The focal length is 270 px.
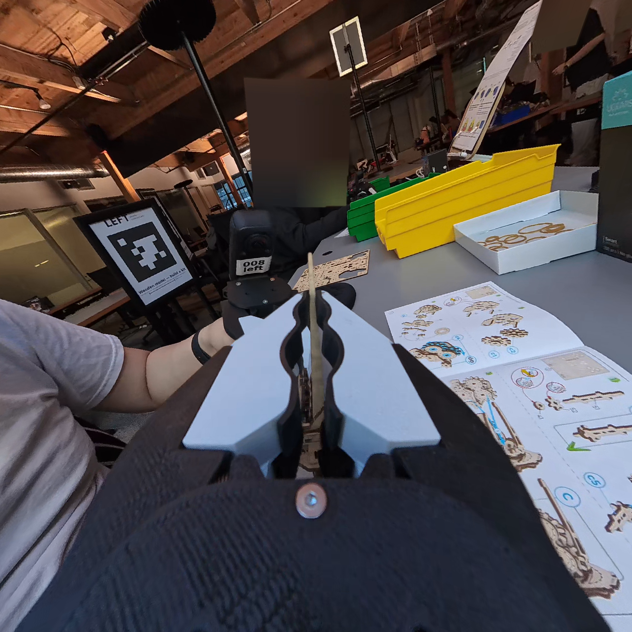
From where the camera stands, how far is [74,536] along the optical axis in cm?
27.9

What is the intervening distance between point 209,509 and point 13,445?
0.376 metres

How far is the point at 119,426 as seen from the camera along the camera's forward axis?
180.9 centimetres

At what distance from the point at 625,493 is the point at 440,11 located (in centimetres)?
789.7

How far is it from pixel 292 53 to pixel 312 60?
320mm

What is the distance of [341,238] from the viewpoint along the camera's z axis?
98.0 cm

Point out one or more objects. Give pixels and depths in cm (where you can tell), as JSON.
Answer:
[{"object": "white tray", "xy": [533, 253], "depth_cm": 33.0}, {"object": "wooden model", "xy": [306, 403]}]

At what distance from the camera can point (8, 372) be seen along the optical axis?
30.4 cm

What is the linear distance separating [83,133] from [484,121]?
21.520 ft

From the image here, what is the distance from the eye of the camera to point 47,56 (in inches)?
131.91

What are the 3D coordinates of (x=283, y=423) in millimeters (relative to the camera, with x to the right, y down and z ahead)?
(-8, 28, 70)

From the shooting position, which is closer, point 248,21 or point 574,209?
point 574,209

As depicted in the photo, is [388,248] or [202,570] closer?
[202,570]

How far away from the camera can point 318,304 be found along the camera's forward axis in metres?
0.125

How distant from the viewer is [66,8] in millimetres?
2888

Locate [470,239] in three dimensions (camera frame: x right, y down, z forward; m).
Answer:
(0.242, -0.119, 0.416)

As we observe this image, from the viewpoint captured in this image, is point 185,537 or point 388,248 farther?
point 388,248

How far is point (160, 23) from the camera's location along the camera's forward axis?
1.373 m
